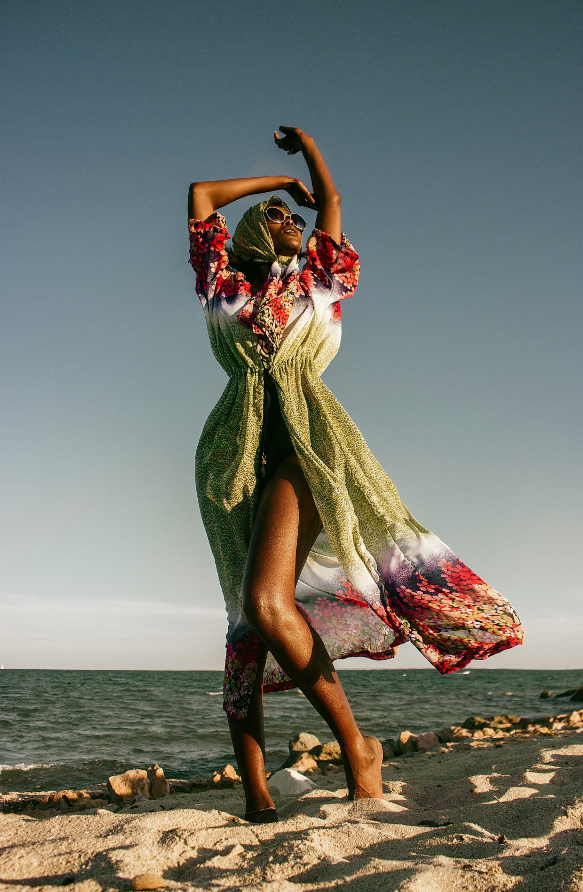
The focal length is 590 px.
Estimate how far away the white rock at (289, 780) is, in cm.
321.3
